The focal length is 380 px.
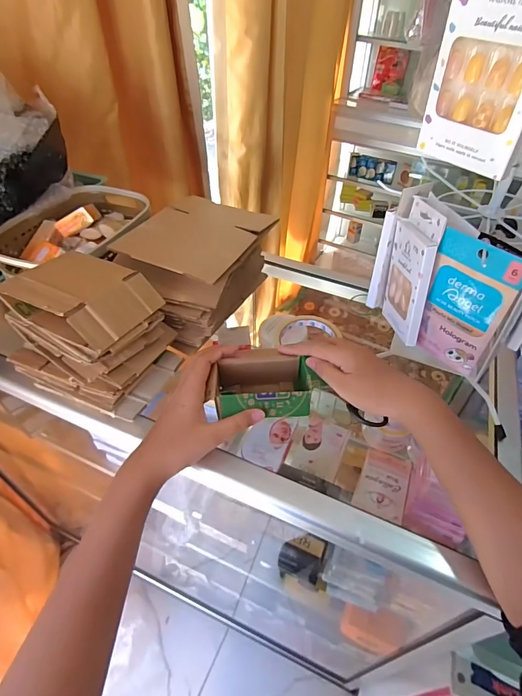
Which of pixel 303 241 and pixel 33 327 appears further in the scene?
pixel 303 241

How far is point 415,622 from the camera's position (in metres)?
0.532

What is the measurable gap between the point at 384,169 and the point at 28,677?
6.113ft

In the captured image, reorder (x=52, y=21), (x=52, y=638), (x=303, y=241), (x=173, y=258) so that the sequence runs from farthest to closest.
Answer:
1. (x=303, y=241)
2. (x=52, y=21)
3. (x=173, y=258)
4. (x=52, y=638)

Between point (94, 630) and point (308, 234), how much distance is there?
1680mm

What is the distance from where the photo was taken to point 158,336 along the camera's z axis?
0.469 meters

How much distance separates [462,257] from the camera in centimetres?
31.7

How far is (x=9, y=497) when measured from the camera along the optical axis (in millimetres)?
1067

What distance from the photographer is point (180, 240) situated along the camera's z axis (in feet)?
1.721

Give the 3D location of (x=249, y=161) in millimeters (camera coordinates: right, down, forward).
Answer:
(-29, -613, 1155)

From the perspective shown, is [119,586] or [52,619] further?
[119,586]

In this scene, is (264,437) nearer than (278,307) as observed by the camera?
Yes

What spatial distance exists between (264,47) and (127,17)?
0.423 m

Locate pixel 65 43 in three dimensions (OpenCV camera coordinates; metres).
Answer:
(-0.333, -0.533, 0.625)

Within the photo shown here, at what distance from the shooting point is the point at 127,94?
76.9 cm

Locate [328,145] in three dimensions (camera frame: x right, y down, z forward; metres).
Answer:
(0.310, -0.925, 1.567)

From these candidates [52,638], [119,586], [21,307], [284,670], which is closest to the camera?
[52,638]

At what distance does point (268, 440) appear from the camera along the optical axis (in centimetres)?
65.5

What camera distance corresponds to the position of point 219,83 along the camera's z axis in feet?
3.274

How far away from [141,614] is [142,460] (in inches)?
42.93

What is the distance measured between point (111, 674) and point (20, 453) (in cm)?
63.1

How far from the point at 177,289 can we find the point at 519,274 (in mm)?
385

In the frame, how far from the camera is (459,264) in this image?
12.71 inches
